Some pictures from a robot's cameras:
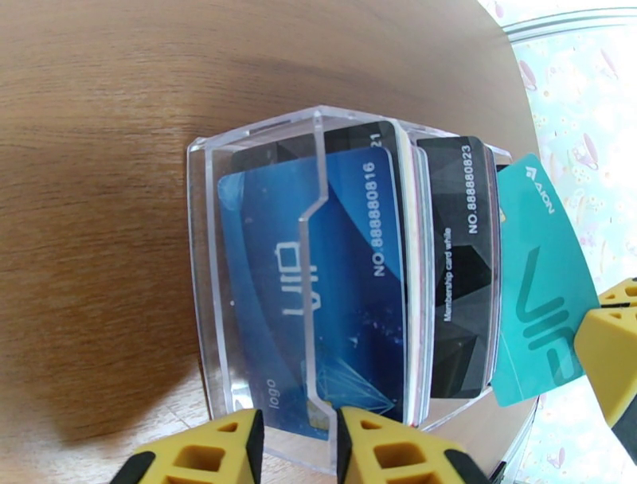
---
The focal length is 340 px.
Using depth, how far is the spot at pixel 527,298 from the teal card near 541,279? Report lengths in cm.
0.9 centimetres

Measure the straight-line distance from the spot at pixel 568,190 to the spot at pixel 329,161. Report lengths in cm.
57.6 centimetres

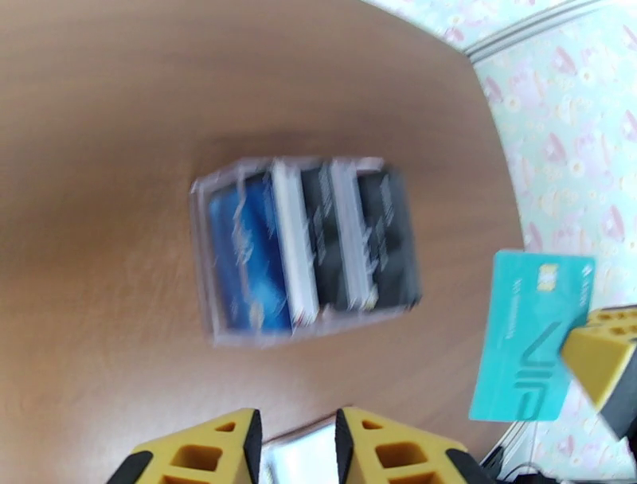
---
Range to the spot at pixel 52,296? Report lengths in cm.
15.7 centimetres

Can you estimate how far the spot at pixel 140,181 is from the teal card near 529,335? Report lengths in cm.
23.4 centimetres

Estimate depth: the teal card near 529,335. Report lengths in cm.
11.6 centimetres

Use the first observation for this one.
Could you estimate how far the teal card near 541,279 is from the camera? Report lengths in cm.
9.9 centimetres

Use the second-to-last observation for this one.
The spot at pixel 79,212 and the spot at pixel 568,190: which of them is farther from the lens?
the spot at pixel 568,190

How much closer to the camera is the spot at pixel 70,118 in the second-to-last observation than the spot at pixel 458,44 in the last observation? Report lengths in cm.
42.4 centimetres

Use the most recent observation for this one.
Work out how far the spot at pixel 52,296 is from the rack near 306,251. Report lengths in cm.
15.8 centimetres

